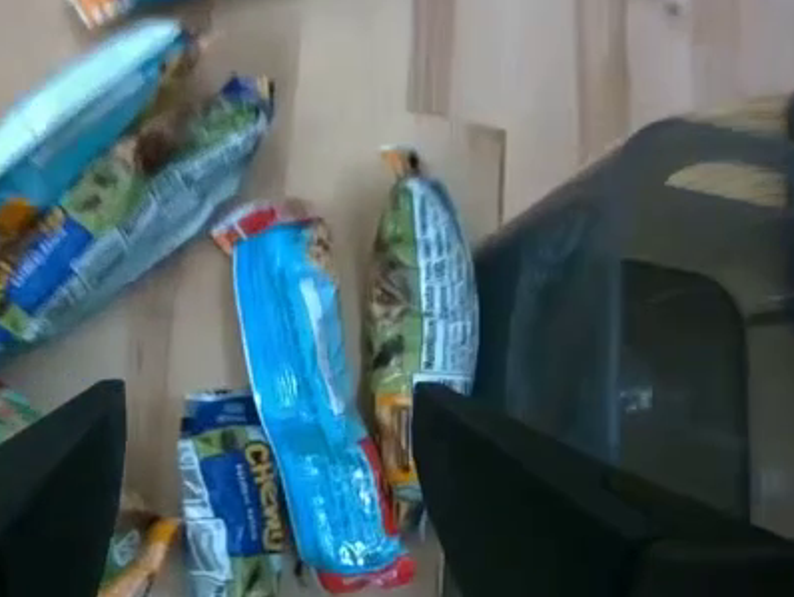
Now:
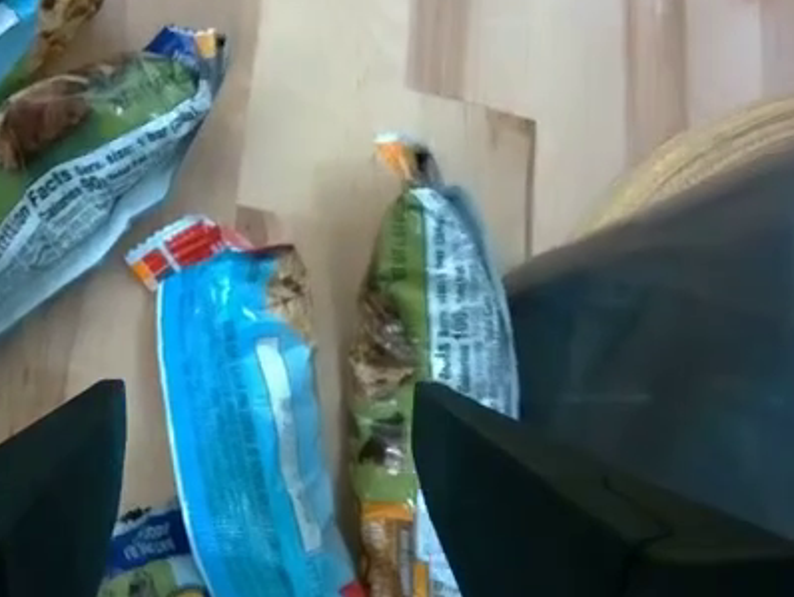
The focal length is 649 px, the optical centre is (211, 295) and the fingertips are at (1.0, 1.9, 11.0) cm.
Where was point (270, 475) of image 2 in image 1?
[309, 365]
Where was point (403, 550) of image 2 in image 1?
[403, 423]
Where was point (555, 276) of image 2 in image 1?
[509, 238]
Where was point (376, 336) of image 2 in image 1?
[383, 282]
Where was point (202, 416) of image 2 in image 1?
[264, 329]
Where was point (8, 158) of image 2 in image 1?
[140, 167]
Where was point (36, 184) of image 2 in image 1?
[155, 183]
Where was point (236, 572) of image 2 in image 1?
[289, 430]
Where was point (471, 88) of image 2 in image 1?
[455, 110]
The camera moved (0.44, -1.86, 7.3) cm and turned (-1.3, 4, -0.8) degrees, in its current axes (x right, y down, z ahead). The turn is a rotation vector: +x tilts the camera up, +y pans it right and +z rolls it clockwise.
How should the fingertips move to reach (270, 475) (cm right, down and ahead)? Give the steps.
Same point in image 1: (309, 365)
Lens distortion: small
With the camera's turn undone = (309, 365) rotated by (1.3, -4, 0.8) degrees = (262, 351)
Disparity in y = 351 - 475 = -124 px
Pixels from centre = 351 - 295 = 56 px
Depth = (focal length * move down - pixels from centre * move ahead) / disparity = (649 * (-1.86) - 56 * 7.3) / (-124) = (-1207.14 - 408.8) / (-124) = -1615.94 / (-124) = 13.0 cm
Right of the camera = (x - centre x) * depth / focal length = (270 - 211) * 13.0 / 649 = 1.2 cm
Down from the camera = (y - centre y) * depth / focal length = (475 - 295) * 13.0 / 649 = 3.6 cm
From the fingertips = (right, down, depth) - fingertips = (1.2, 3.6, 13.0) - (1.0, 1.9, 11.0) = (0.2, 1.7, 2.0) cm
Between the fingers? no
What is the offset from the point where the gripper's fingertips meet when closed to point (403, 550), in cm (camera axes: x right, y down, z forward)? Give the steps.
Same point in image 1: (403, 423)
Lens distortion: small
With the camera's turn undone = (403, 423) rotated by (1.3, -4, 0.8) degrees = (352, 408)
Disparity in y = 408 - 550 = -142 px
Pixels from centre = 408 - 295 = 113 px
Depth = (focal length * move down - pixels from centre * move ahead) / disparity = (649 * (-1.86) - 113 * 7.3) / (-142) = (-1207.14 - 824.9) / (-142) = -2032.04 / (-142) = 14.3 cm
Right of the camera = (x - centre x) * depth / focal length = (403 - 211) * 14.3 / 649 = 4.2 cm
Down from the camera = (y - centre y) * depth / focal length = (550 - 295) * 14.3 / 649 = 5.6 cm
From the fingertips = (right, down, depth) - fingertips = (4.2, 5.6, 14.3) - (1.0, 1.9, 11.0) = (3.2, 3.7, 3.3) cm
Between the fingers? no
